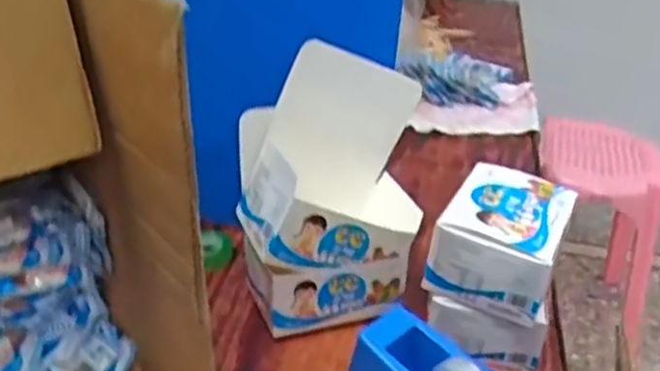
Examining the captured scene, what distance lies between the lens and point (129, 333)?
0.628m

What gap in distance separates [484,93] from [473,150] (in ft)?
0.663

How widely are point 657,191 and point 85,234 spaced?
55.08 inches

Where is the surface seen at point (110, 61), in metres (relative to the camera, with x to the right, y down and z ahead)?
(-0.138, -0.078, 0.455)

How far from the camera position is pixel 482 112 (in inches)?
52.86

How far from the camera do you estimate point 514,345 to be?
67.5cm

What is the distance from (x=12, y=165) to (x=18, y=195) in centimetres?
11.8

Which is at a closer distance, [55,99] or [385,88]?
[55,99]

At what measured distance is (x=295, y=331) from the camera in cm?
71.8

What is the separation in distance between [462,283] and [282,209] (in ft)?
0.589

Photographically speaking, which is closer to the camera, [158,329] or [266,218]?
[158,329]

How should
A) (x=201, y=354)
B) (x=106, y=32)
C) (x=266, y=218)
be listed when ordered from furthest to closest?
(x=266, y=218)
(x=201, y=354)
(x=106, y=32)

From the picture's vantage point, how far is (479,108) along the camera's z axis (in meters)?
1.334

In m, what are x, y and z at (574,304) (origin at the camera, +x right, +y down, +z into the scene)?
(0.616, 0.301, 1.825)

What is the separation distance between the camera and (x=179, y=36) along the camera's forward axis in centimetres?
38.4

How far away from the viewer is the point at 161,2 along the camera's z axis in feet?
1.244

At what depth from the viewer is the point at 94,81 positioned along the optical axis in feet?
1.581

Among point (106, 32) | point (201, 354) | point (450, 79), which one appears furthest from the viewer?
point (450, 79)

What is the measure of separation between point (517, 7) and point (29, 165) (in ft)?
5.977

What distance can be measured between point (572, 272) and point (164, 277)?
69.87 inches

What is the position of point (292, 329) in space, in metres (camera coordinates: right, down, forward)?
(-0.037, 0.142, 0.717)

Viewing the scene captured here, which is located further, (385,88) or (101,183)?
(385,88)

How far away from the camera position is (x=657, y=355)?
5.843 ft
